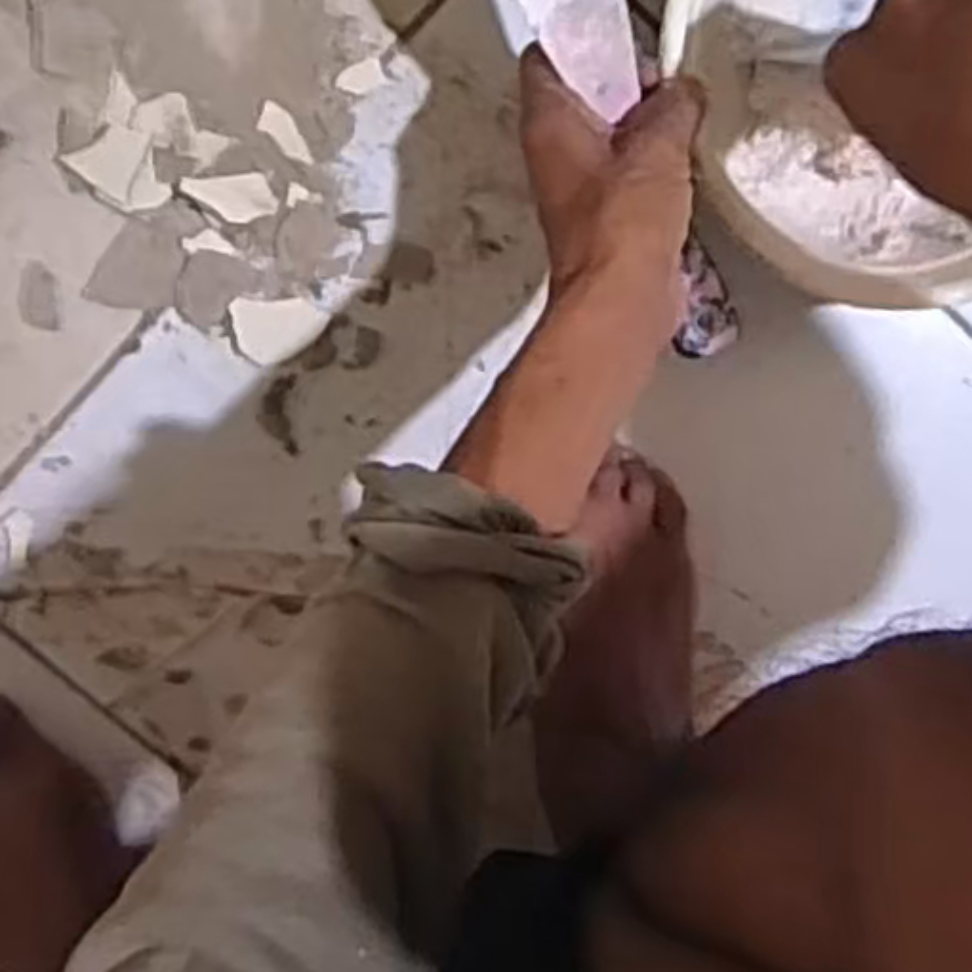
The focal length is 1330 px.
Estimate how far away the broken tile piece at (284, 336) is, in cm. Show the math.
Edge pixels: (228, 318), (329, 318)
Real span ≈ 4.5 cm
Span in pixels = 329 − 228 = 101 px
Distance = focal length × real span ÷ span in pixels = 1330 × 4.5 ÷ 101 = 59.3 cm
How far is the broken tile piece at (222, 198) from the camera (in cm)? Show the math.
Edge pixels: (180, 193), (269, 185)
Real span ≈ 3.9 cm
Span in pixels = √((269 − 180)² + (193 − 185)²) = 89 px
Distance = focal length × real span ÷ span in pixels = 1330 × 3.9 ÷ 89 = 58.3 cm
